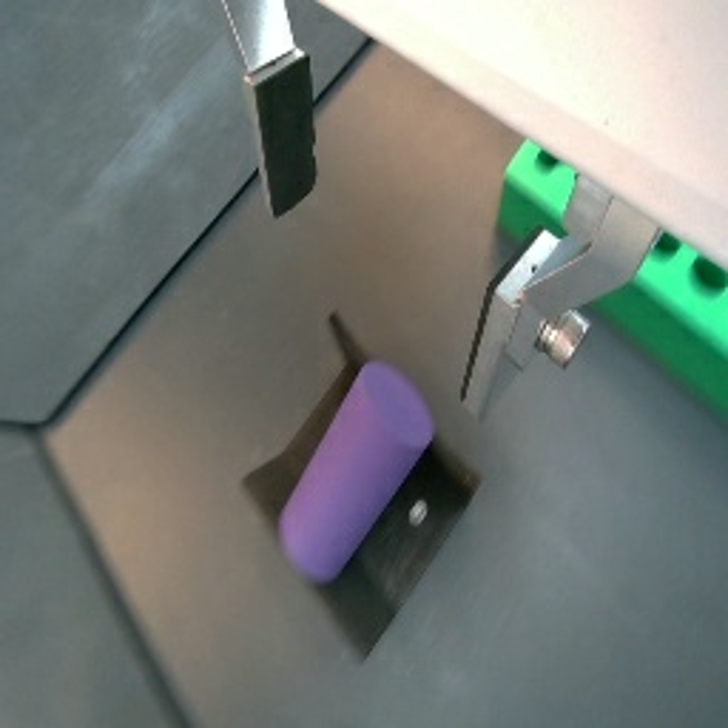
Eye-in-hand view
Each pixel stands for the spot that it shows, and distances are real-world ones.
Distance, point column 513, row 319 to point column 49, row 129?
390 millimetres
Distance, point column 228, row 297 to point column 661, row 587?
358 millimetres
Distance, point column 149, row 413 to point column 464, row 317?
267 millimetres
